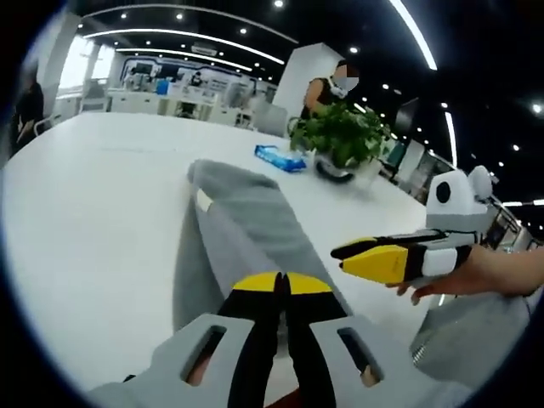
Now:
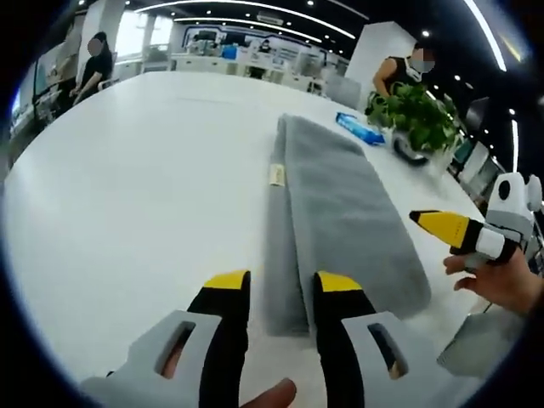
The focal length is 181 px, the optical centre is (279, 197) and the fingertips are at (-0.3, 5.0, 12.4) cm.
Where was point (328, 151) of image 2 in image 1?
[238, 189]
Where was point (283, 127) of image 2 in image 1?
[192, 173]
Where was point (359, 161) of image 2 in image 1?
[271, 194]
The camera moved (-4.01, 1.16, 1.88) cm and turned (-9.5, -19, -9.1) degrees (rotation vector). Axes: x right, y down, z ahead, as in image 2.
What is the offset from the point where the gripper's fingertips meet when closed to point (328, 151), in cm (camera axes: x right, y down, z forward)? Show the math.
Same point in image 1: (238, 189)
Lens distortion: too large to triangulate
Estimated depth ≈ 26.8 cm
Right of the camera ≈ 7.6 cm
Down from the camera ≈ -7.2 cm
Offset = (right, down, depth) - fingertips = (7.6, -7.2, 26.8) - (-0.3, 5.0, 12.4) = (7.9, -12.2, 14.4) cm
Between the fingers? no
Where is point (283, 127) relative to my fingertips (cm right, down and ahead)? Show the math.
Same point in image 1: (192, 173)
Lens distortion: too large to triangulate
Estimated depth ≈ 26.9 cm
Right of the camera ≈ 0.6 cm
Down from the camera ≈ -11.1 cm
Offset = (right, down, depth) - fingertips = (0.6, -11.1, 26.9) - (-0.3, 5.0, 12.4) = (0.9, -16.1, 14.5) cm
Between the fingers? no
